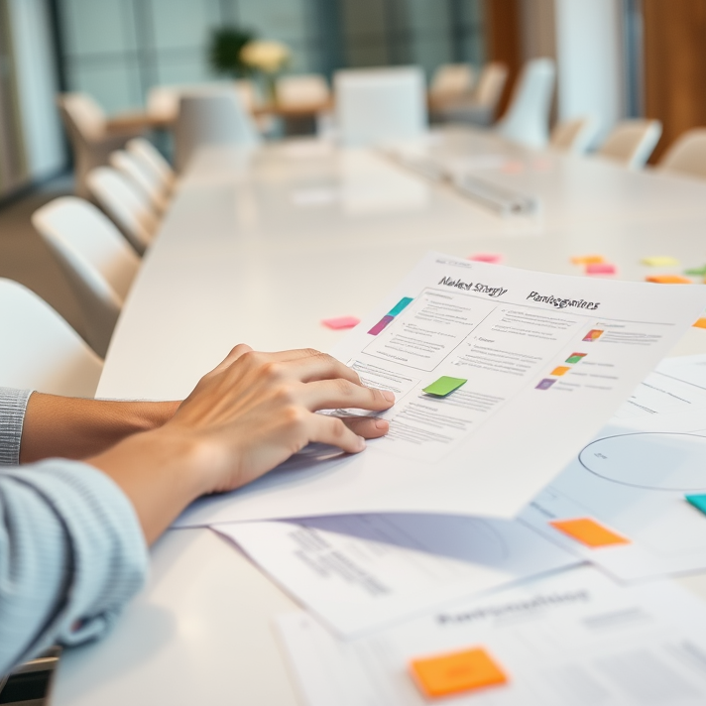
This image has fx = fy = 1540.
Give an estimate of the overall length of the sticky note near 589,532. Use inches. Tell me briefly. It comes to about 1.9 in.
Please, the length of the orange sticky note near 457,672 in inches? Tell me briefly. 1.9 in end to end.
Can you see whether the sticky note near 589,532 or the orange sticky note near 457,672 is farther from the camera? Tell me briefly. The sticky note sits farther back.
